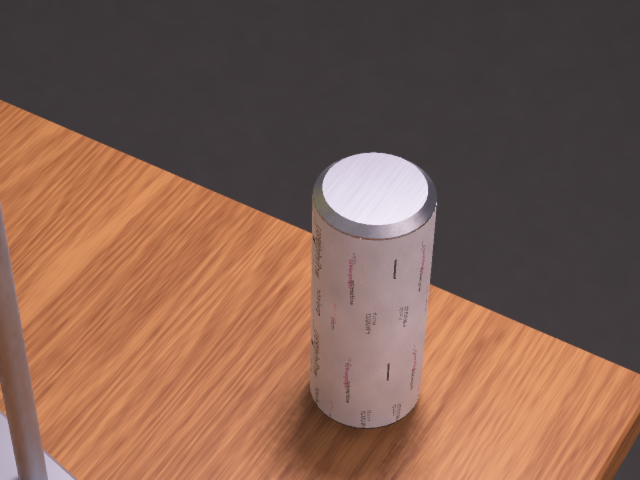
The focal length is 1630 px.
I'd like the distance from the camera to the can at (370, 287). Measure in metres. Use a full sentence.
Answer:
From where the picture was taken, the can at (370, 287) is about 0.697 metres away.
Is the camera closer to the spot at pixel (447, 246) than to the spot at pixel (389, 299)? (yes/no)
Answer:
No
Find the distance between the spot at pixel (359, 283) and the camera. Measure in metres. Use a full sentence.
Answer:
The distance between the camera and the spot at pixel (359, 283) comes out to 0.696 metres.
